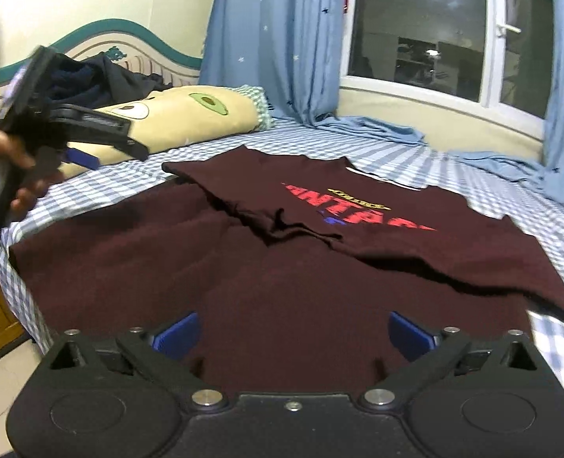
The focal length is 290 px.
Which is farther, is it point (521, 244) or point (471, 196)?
point (471, 196)

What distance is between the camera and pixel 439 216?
40.7 cm

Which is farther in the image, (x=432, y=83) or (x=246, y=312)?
(x=432, y=83)

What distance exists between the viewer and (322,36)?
3.893ft

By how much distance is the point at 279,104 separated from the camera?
1547mm

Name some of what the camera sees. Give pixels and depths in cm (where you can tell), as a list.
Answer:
- window (420, 30)
- maroon T-shirt (275, 285): 20.2 cm

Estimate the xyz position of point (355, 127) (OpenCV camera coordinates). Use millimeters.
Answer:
(346, -488, 1310)

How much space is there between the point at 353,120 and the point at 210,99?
2.537 ft

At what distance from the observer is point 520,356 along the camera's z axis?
0.06 m

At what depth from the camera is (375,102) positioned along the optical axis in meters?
1.36

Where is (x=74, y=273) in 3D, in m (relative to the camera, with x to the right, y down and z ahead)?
(-0.169, 0.034, 0.193)

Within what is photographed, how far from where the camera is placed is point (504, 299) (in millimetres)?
211

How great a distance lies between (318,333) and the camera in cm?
16.8

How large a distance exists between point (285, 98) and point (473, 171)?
40.79 inches

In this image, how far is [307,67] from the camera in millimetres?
1281

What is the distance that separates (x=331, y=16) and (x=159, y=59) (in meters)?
0.95

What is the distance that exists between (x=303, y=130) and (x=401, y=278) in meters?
1.11

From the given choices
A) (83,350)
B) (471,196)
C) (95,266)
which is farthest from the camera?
(471,196)
